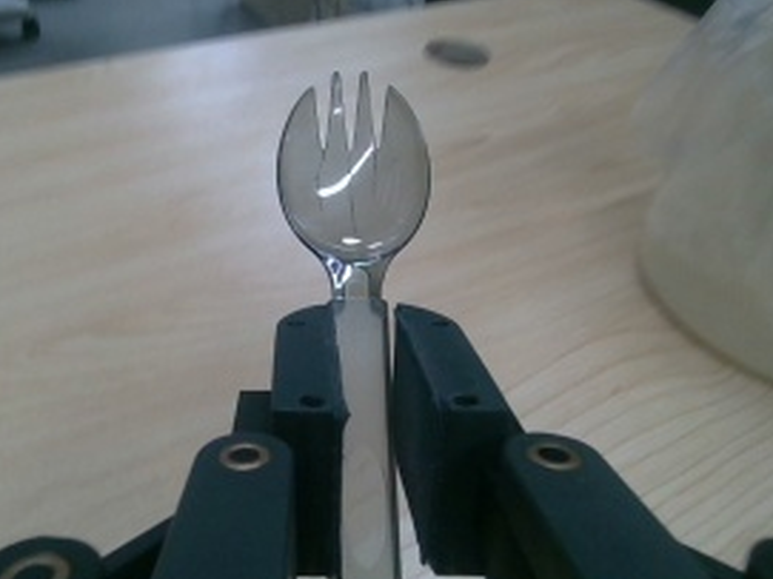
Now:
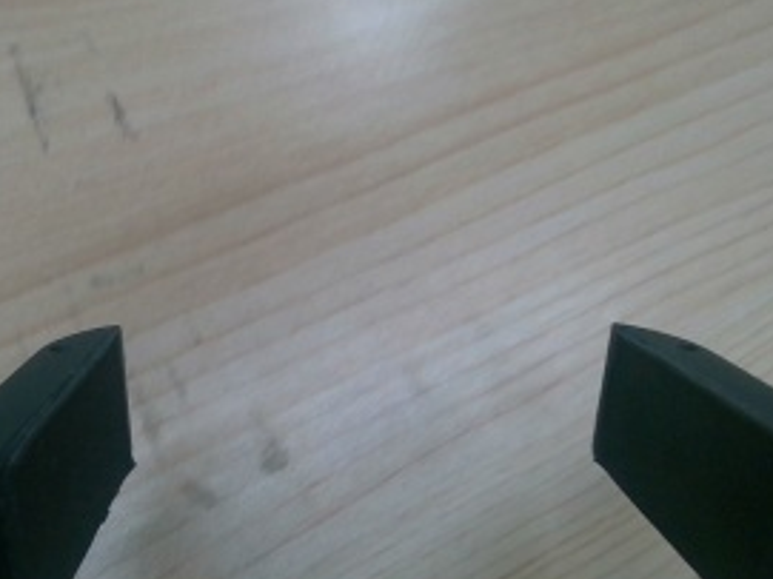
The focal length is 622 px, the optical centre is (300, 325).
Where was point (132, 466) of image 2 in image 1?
out of view
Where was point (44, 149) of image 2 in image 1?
out of view
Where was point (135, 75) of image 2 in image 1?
out of view
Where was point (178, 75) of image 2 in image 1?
[10, 494]
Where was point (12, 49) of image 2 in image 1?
out of view
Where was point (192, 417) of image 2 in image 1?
out of view
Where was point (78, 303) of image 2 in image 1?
out of view
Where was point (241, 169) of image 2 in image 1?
out of view
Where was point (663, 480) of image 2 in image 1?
on the gripper
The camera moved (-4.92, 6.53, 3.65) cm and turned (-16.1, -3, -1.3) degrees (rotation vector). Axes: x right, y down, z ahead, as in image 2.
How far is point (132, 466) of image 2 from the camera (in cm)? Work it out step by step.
In image 1: out of view, so can't triangulate
Depth ~ 12.2 cm
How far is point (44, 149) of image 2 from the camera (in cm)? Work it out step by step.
In image 1: out of view, so can't triangulate
Depth ~ 16.1 cm
